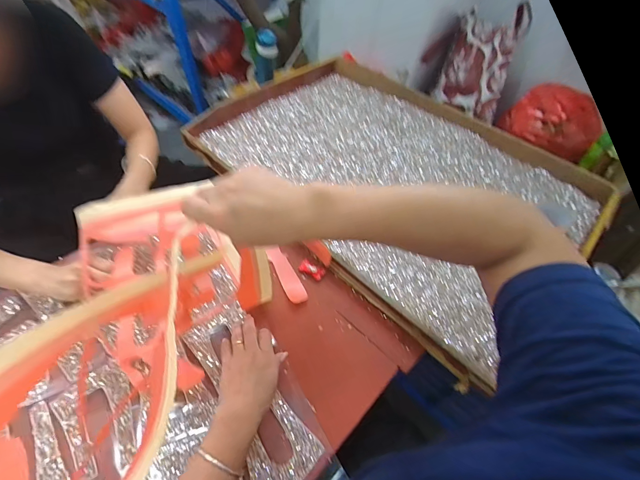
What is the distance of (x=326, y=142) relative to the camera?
0.882 metres

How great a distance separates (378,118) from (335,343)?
703mm

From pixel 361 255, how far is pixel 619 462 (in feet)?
1.530

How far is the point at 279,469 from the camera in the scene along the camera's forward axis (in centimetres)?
43.8

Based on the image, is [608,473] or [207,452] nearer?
[608,473]

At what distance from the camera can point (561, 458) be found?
0.200 meters

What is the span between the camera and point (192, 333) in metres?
0.527

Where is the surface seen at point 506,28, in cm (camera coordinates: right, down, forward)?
(60.2, -68.2, 101.3)

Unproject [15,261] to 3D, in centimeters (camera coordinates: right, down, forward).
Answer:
(-50.3, 3.6, 51.9)

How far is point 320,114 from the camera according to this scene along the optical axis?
3.159 feet

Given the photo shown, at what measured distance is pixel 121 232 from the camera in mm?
530

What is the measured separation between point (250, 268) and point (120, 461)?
31.9 cm

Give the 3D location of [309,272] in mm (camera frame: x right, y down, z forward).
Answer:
(-21, 64, 620)

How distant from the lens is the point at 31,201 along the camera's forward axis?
794 millimetres

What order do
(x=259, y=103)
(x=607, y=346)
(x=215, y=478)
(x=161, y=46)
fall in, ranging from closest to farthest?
(x=607, y=346) < (x=215, y=478) < (x=259, y=103) < (x=161, y=46)

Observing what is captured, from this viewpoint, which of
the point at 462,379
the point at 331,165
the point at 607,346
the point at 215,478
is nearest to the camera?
the point at 607,346

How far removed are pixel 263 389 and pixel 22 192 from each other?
0.824m

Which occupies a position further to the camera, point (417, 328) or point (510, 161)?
point (510, 161)

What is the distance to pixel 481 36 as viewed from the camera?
0.974 metres

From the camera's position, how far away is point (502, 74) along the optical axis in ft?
3.397

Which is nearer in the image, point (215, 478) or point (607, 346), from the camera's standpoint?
point (607, 346)

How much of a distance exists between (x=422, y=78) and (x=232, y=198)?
1212 millimetres

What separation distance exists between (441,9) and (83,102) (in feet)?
3.667
